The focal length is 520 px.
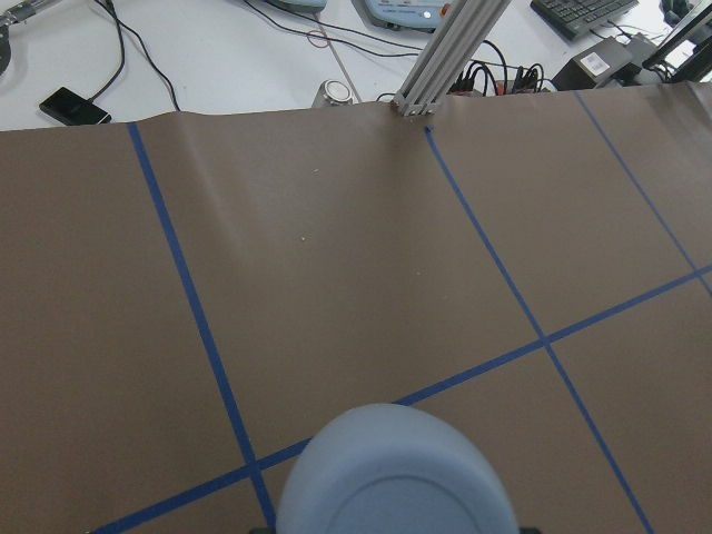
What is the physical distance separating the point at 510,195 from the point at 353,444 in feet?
2.22

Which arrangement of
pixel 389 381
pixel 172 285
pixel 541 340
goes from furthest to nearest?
pixel 541 340 > pixel 389 381 > pixel 172 285

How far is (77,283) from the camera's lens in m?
0.48

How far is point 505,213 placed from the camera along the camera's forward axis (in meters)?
0.75

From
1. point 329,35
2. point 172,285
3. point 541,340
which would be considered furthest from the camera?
point 329,35

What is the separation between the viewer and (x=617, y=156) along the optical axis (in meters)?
0.93

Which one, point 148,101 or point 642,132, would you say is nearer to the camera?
point 148,101

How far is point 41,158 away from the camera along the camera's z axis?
523 mm

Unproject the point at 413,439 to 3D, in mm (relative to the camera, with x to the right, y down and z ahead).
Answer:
(17, 52, 156)

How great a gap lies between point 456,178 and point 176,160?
15.04 inches

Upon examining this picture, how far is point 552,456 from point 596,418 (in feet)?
0.31

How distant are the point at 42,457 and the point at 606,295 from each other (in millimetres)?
713

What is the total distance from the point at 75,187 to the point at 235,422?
0.29 meters

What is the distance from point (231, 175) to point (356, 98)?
37.3 centimetres

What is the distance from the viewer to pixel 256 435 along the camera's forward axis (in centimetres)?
48.3

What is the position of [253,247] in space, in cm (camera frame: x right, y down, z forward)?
(-11.3, -2.4, 56.9)

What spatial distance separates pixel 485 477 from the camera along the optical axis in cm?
15.9

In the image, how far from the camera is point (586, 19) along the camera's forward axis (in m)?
1.31

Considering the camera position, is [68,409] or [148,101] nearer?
[68,409]

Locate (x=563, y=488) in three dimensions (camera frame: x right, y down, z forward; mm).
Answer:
(233, 248, 580)

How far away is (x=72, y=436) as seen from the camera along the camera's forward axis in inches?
16.87

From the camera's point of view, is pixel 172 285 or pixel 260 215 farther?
pixel 260 215

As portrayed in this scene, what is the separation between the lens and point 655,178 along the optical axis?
94.6 cm
